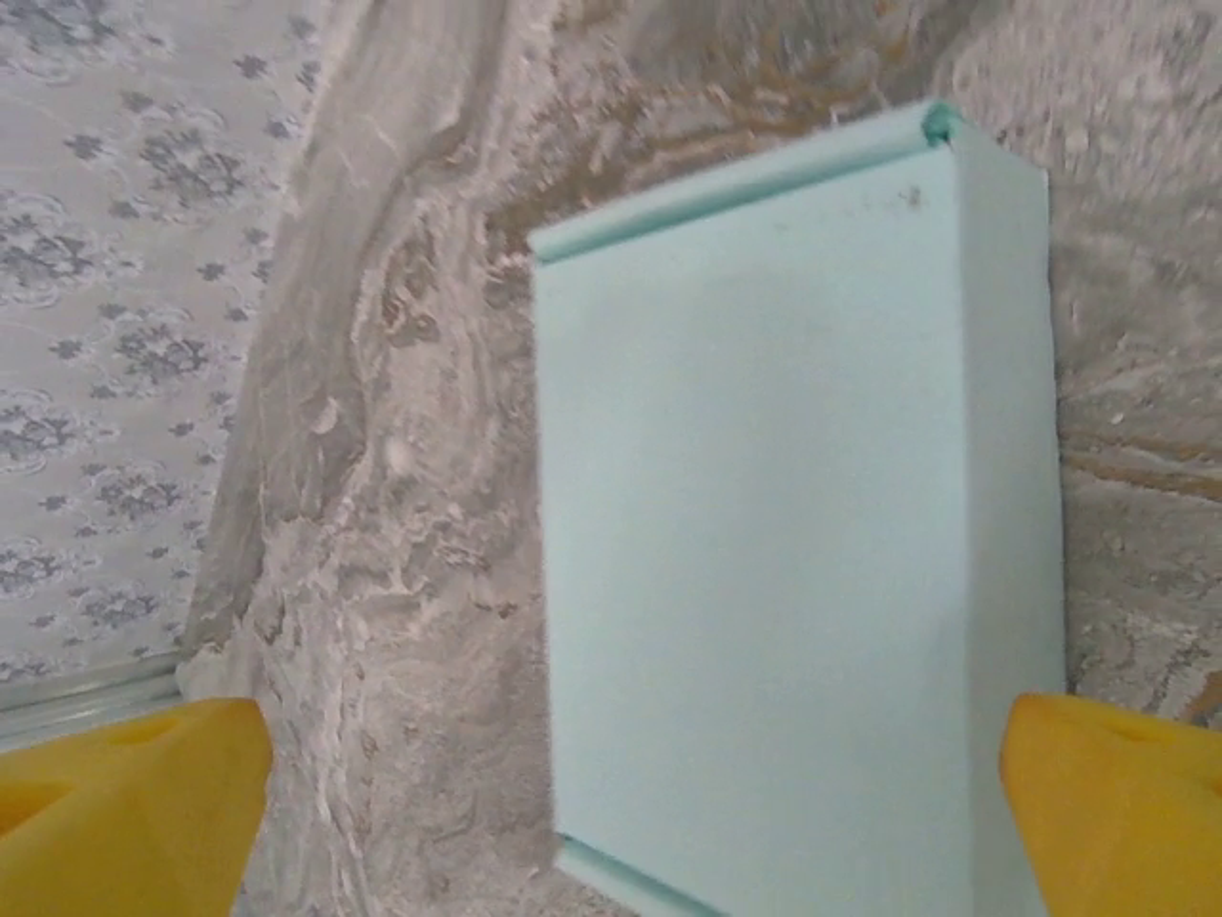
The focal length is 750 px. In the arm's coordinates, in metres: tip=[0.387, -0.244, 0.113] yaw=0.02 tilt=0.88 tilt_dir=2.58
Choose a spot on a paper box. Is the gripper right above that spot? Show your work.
Paper box: at (793, 537)
Where the gripper would land: (835, 665)
Error right in the image: about -0.008 m
Error up in the image: about 0.021 m
Image right, in the arm's axes = (cos(yaw), sin(yaw)) = (cos(0.02), sin(0.02)) = (1.000, 0.020)
Image up, in the arm's axes = (-sin(yaw), cos(yaw)) = (-0.020, 1.000)
Move = error right * image right + error up * image up = -0.008 * (1.000, 0.020) + 0.021 * (-0.020, 1.000) = (-0.008, 0.021) m
New position = tip + move = (0.387, -0.244) + (-0.008, 0.021) = (0.379, -0.223) m
Distance to move = sqrt((-0.008)^2 + 0.021^2) = 0.022 m
Lined up (within 0.02 m)? 0.022 >= 0.02, so no
